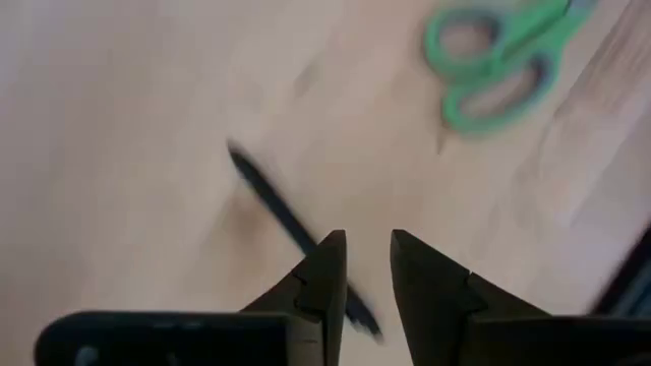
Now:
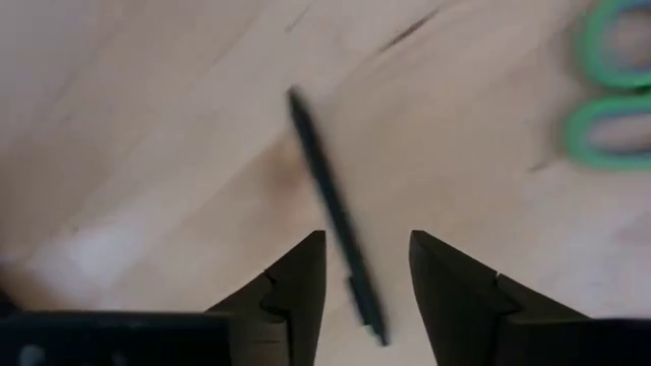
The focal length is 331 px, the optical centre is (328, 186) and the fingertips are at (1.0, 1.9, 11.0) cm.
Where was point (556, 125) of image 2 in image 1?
[439, 111]
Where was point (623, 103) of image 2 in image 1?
[476, 82]
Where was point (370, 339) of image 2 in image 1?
[368, 339]
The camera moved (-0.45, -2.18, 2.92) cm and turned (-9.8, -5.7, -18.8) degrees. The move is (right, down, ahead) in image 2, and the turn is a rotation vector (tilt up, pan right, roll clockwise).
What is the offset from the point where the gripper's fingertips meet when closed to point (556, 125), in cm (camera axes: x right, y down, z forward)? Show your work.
Same point in image 1: (439, 111)
Lens distortion: small
With the camera's turn undone = (439, 111) rotated by (9.8, 5.7, 18.8) degrees = (513, 95)
Parallax in x = 513 - 556 = -43 px
Pixels from centre = 513 - 328 = 185 px
Depth = (focal length · move right - pixels from centre · move ahead) / parallax = (331 · (-0.45) - 185 · 2.92) / (-43) = (-148.95 - 540.2) / (-43) = -689.15 / (-43) = 16.0 cm
Right of the camera ≈ 11.2 cm
Down from the camera ≈ -3.0 cm
Offset = (right, down, depth) - fingertips = (11.2, -3.0, 16.0) - (1.0, 1.9, 11.0) = (10.2, -4.9, 5.0) cm
Between the fingers? no
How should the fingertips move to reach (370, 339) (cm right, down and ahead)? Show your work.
Same point in image 1: (368, 339)
Lens distortion: small
With the camera's turn undone = (368, 339) rotated by (9.8, 5.7, 18.8) degrees = (358, 286)
Parallax in y = 286 - 339 = -53 px
Pixels from centre = 286 - 186 = 100 px
Depth = (focal length · move down - pixels from centre · move ahead) / parallax = (331 · (-2.18) - 100 · 2.92) / (-53) = (-721.58 - 292) / (-53) = -1013.58 / (-53) = 19.1 cm
Right of the camera = (x - centre x) · depth / focal length = (370 - 328) · 19.1 / 331 = 2.4 cm
Down from the camera = (y - centre y) · depth / focal length = (339 - 186) · 19.1 / 331 = 8.8 cm
Offset = (right, down, depth) - fingertips = (2.4, 8.8, 19.1) - (1.0, 1.9, 11.0) = (1.4, 6.9, 8.1) cm
Between the fingers? no
